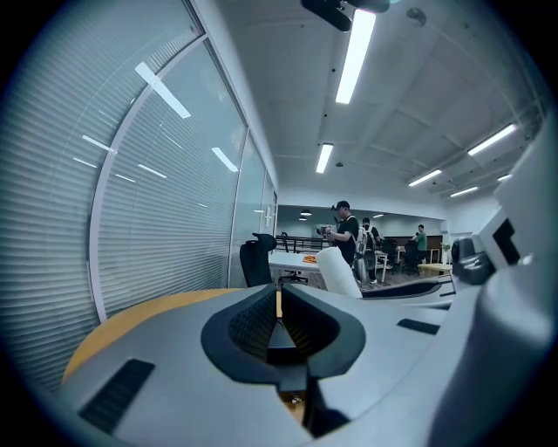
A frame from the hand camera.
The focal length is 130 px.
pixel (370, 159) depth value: 12.6 feet
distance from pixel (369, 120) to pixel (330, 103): 3.6 feet
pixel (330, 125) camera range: 9.1 feet
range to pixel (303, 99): 6.8 feet
